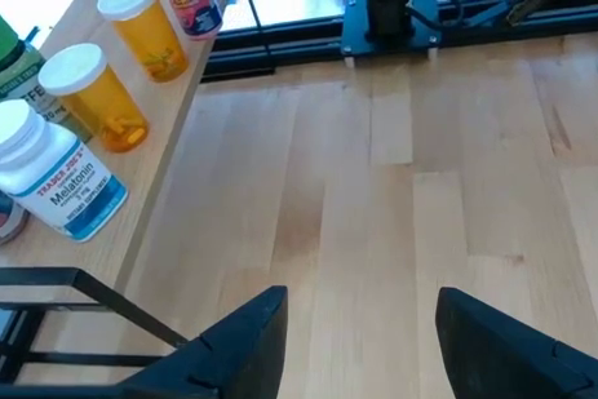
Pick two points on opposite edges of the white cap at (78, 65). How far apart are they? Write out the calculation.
Actual size ≈ 4.3 cm
Edges: (44, 88), (101, 50)
Size in pixels = √((101 − 44)² + (88 − 50)²) = 69 px
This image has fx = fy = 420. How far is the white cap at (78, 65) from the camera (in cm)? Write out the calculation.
Depth = focal length × actual size / size in pixels = 420 × 4.3 / 69 = 26.2 cm
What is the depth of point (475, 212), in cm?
40.0
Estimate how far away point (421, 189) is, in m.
0.42
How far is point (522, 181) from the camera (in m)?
0.41
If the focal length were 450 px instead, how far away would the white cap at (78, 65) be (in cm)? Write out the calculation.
Depth = focal length × actual size / size in pixels = 450 × 4.3 / 69 = 28.0 cm
